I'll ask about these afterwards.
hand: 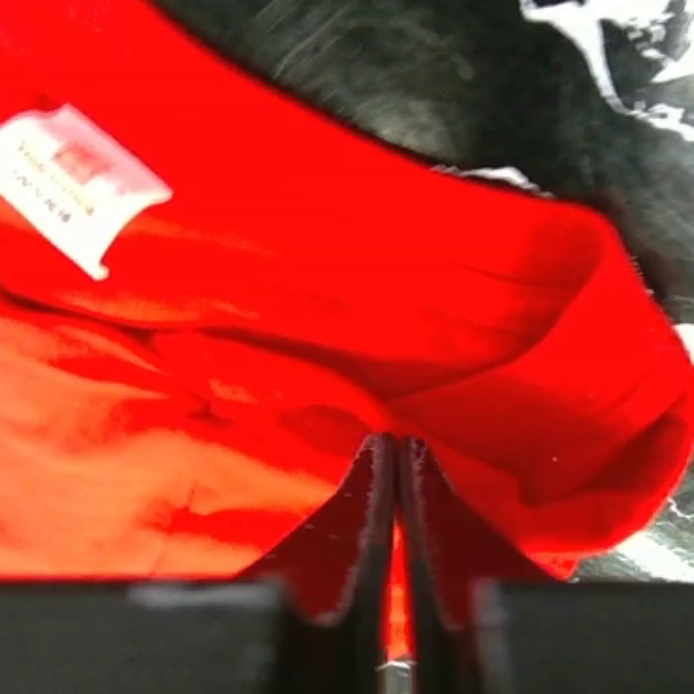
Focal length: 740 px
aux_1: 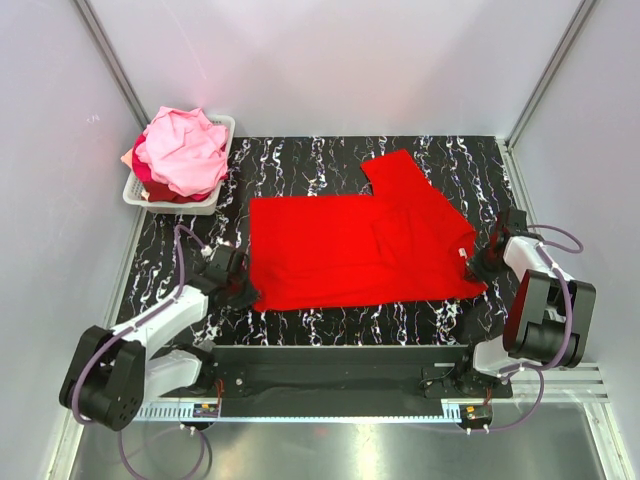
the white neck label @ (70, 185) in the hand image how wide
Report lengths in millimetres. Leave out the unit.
29
